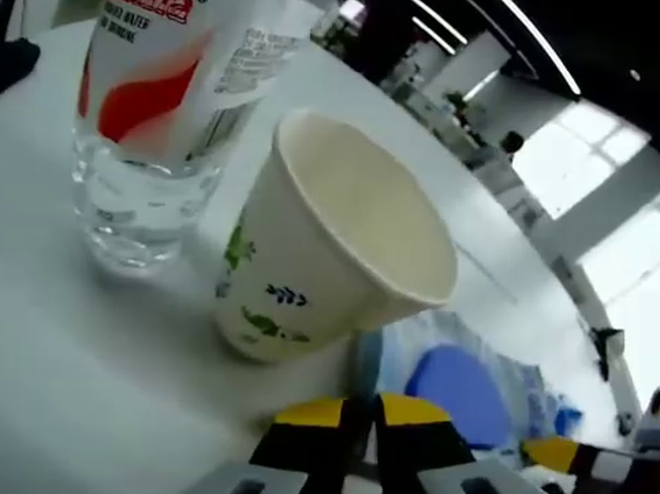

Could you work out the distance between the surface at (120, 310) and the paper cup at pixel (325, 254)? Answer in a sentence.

It comes to 8.9cm.

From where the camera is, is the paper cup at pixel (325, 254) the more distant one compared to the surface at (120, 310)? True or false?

False.

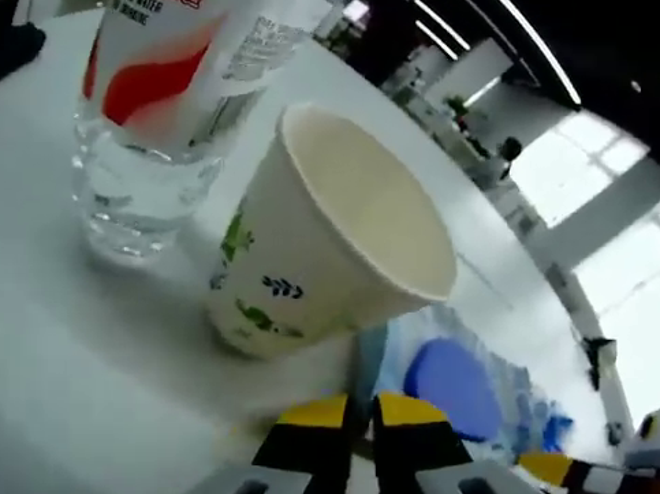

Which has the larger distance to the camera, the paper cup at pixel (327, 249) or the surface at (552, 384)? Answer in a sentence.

The farther one is the surface at (552, 384).

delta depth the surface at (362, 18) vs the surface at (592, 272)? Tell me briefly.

Something like 42.8cm.

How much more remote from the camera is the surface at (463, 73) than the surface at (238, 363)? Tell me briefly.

Approximately 423.7cm.

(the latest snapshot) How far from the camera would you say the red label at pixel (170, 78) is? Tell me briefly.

4.6cm.

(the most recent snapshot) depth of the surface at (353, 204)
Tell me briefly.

11.0cm, roughly.

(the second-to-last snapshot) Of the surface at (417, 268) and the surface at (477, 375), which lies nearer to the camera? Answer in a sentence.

That would be the surface at (417, 268).

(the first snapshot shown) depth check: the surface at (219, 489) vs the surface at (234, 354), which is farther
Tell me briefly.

The surface at (234, 354), I'd say.

